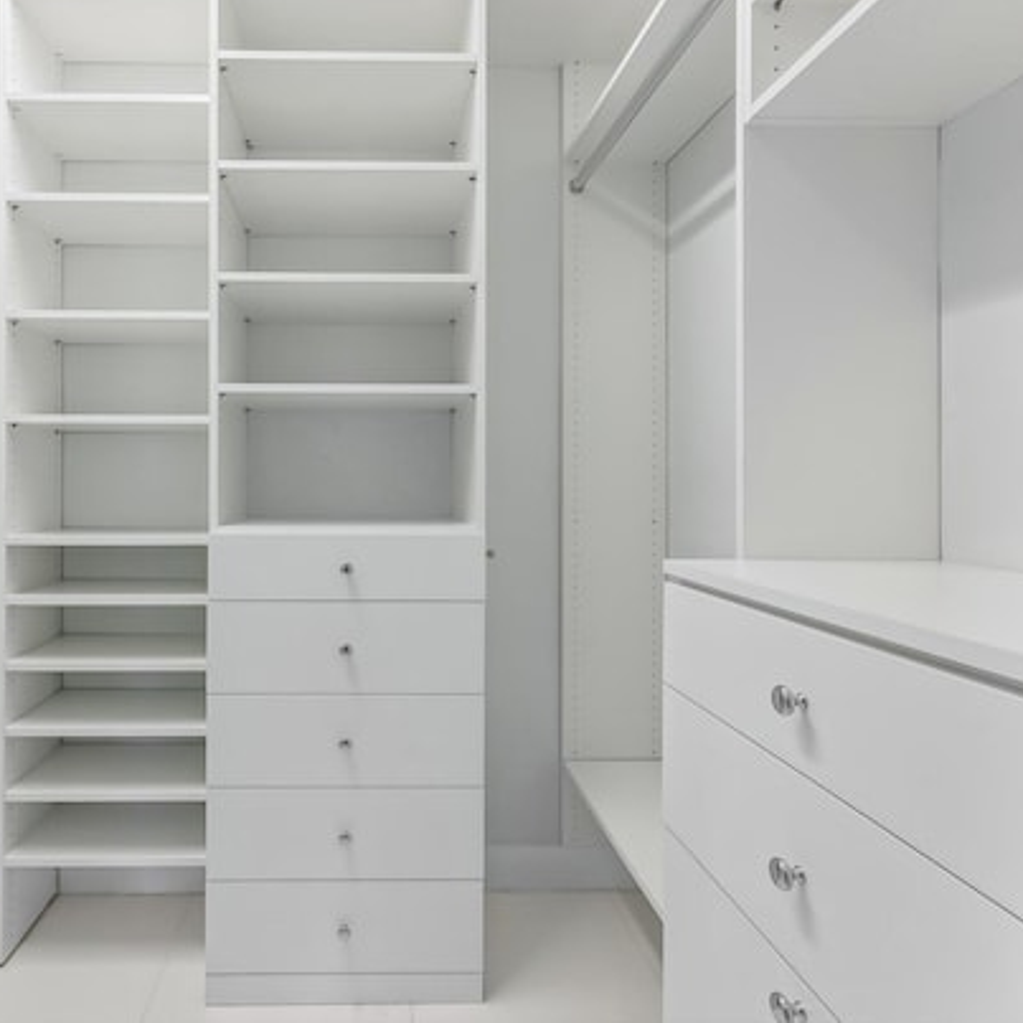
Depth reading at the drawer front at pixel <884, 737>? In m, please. Approximately 1.22 metres.
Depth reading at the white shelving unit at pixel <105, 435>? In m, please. Approximately 2.98 metres.
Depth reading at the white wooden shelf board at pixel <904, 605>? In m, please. Approximately 1.32 metres.
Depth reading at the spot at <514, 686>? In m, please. Approximately 2.99 metres.
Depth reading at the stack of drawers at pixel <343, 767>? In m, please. Approximately 2.38 metres.
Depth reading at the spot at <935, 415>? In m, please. Approximately 1.83 metres.
